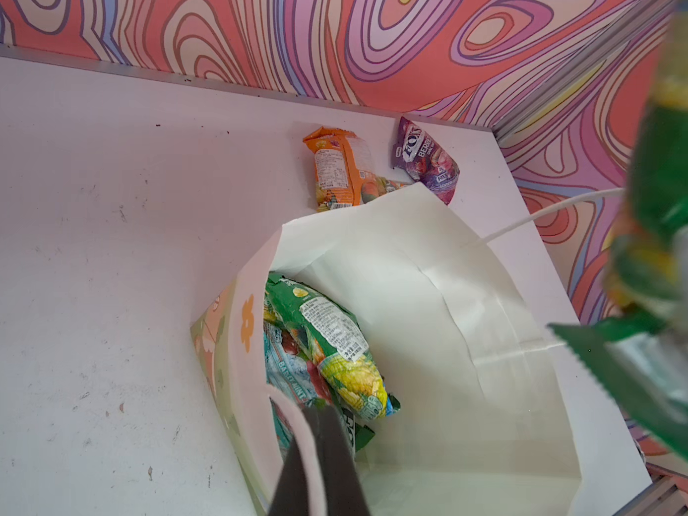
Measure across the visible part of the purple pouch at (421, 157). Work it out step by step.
Real size ≈ 13.4 cm
Opposite edges: (396, 139), (456, 182)
Apparent size = √((456 - 396)² + (182 - 139)²) = 74 px
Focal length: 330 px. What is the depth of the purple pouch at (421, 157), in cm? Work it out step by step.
Distance from the camera = focal length × real size / apparent size = 330 × 13.4 / 74 = 59.8 cm
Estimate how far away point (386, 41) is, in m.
0.578
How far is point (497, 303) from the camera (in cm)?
24.2
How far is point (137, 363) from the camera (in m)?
0.348
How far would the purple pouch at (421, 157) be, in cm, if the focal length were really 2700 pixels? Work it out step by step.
Distance from the camera = focal length × real size / apparent size = 2700 × 13.4 / 74 = 488.9 cm
